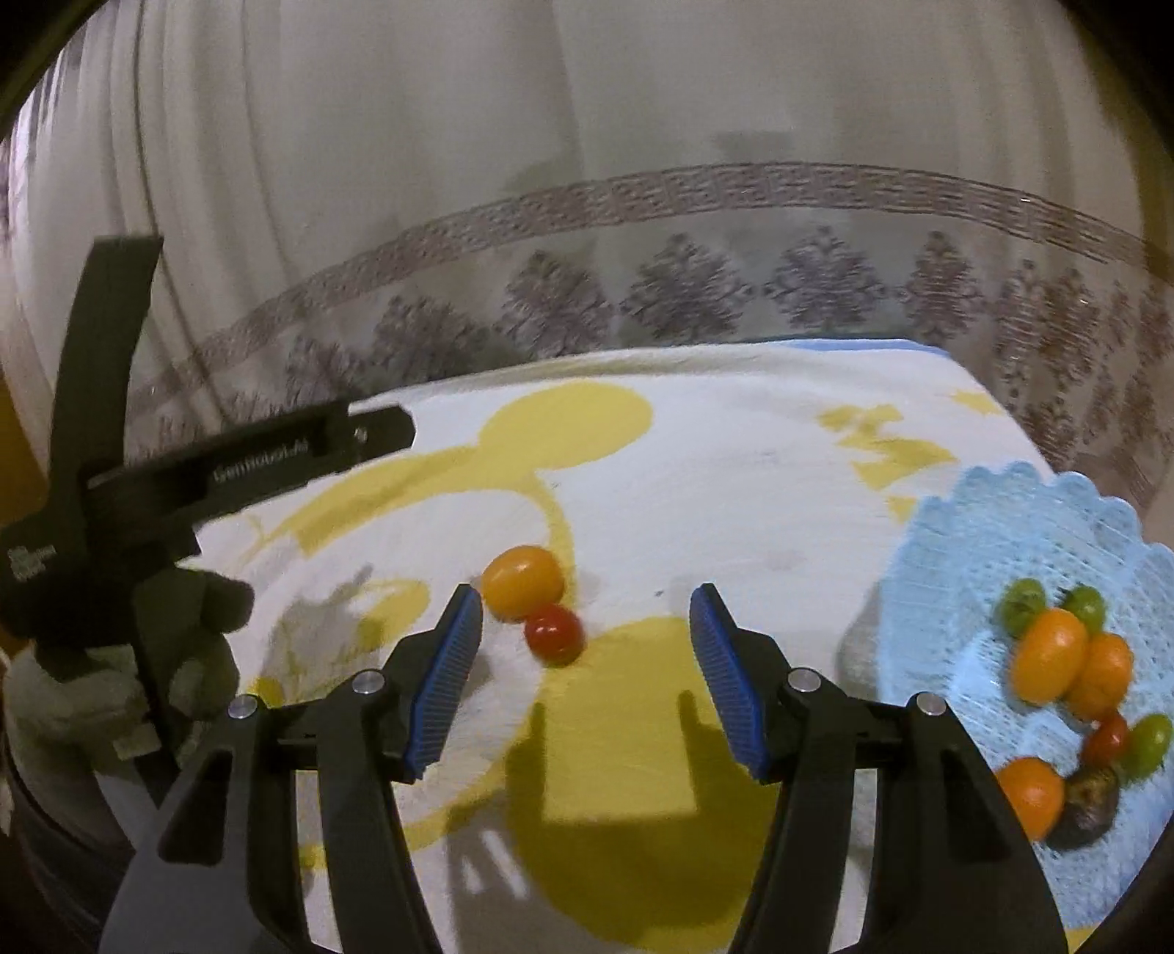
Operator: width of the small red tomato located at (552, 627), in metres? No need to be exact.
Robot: 0.03 metres
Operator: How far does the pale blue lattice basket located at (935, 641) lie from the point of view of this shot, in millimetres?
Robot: Roughly 136 millimetres from the viewpoint.
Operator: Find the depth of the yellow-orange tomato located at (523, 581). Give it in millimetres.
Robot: It's about 220 millimetres away.
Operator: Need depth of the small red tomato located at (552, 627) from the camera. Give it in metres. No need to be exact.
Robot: Its depth is about 0.20 metres.
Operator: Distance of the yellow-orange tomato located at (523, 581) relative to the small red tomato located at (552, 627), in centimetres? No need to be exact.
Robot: My estimate is 3 centimetres.
